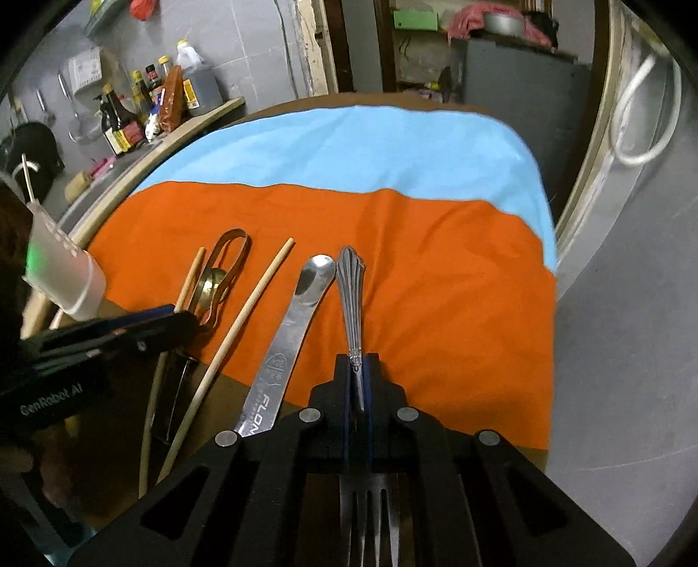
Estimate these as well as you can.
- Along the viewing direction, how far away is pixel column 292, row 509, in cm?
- approximately 4.4 cm
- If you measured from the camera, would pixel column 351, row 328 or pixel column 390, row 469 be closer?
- pixel column 390, row 469
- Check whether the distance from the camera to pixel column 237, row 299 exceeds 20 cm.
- no
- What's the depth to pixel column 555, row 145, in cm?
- approximately 65.7 cm
